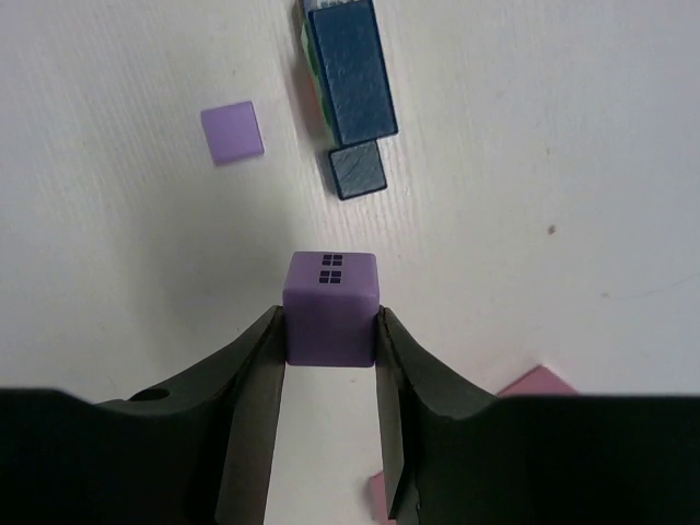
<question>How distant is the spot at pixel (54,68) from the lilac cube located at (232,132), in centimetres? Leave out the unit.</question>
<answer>10.3</answer>
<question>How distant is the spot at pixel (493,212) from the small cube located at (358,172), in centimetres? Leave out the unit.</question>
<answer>10.8</answer>
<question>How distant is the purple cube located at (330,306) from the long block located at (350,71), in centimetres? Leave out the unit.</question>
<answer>11.6</answer>
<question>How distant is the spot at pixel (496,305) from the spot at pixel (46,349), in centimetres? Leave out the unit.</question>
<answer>30.9</answer>
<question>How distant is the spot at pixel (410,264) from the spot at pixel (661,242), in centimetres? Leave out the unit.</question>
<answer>19.8</answer>
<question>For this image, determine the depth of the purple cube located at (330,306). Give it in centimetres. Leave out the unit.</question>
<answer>13.5</answer>
